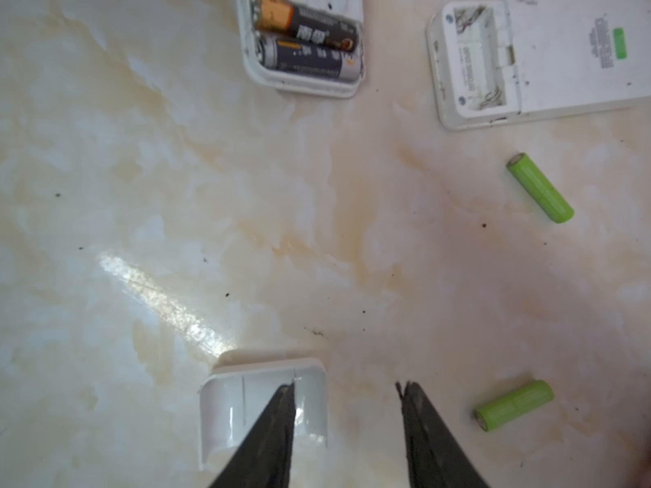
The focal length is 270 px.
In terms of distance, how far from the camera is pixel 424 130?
0.138 meters

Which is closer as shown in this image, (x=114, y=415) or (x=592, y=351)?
(x=114, y=415)

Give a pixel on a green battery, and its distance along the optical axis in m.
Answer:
(539, 188), 0.137 m

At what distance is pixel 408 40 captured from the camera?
137 mm

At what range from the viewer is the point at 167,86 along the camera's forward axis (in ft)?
0.411

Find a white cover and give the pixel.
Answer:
(259, 404)

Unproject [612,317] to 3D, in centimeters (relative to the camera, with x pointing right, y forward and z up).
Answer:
(17.6, 15.2, -4.2)

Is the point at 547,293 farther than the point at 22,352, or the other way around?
the point at 547,293

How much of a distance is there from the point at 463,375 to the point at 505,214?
85 millimetres

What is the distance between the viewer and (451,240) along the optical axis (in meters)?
0.140

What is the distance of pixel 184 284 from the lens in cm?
12.6

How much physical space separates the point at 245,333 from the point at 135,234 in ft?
0.203

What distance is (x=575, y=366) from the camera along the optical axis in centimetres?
14.9

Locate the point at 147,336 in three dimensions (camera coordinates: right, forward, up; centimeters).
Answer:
(-7.6, 12.4, -3.8)

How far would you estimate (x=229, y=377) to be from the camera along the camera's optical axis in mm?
127

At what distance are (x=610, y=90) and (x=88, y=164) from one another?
0.252 m

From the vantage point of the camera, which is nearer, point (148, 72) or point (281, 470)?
point (281, 470)

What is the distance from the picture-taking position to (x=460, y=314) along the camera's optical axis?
0.462 feet

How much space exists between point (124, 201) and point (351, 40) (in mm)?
119
